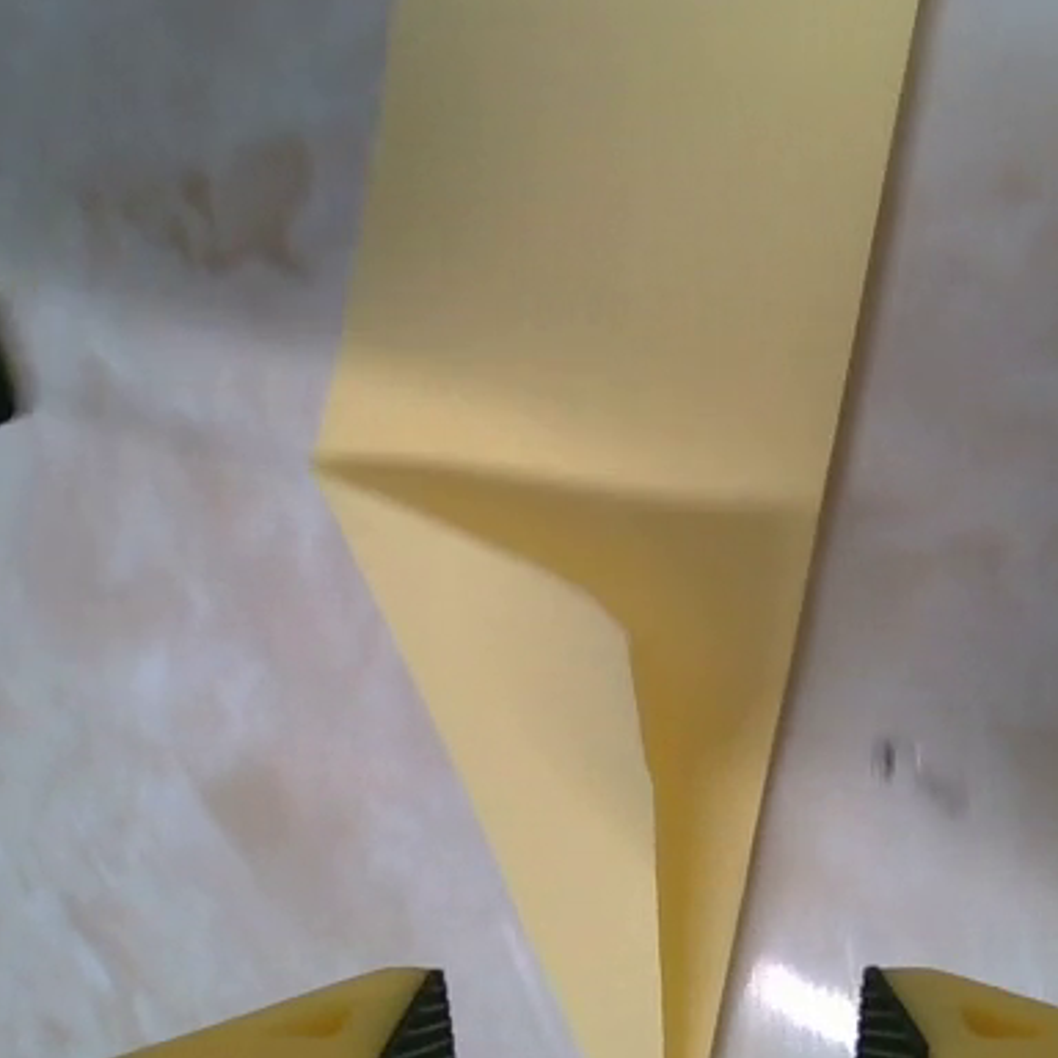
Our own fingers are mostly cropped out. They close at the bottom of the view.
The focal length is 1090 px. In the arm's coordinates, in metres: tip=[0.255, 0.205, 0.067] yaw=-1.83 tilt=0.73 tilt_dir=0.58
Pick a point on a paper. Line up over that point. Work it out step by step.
Paper: at (626, 271)
Spot straight below the gripper: (898, 887)
Gap right in the image ≈ -0.041 m
Gap up in the image ≈ 0.087 m
Image right, in the arm's axes = (cos(yaw), sin(yaw)) = (cos(-1.83), sin(-1.83)) = (-0.256, -0.967)
Image up, in the arm's axes = (-sin(yaw), cos(yaw)) = (0.967, -0.256)
Move = gap right × image right + gap up × image up = -0.041 × (-0.256, -0.967) + 0.087 × (0.967, -0.256) = (0.095, 0.017) m
New position = tip + move = (0.255, 0.205) + (0.095, 0.017) = (0.350, 0.222) m
Length of the move = √(0.095² + 0.017²) = 0.097 m
Lined up already (within 0.02 m)? 0.097 ≥ 0.02, so no
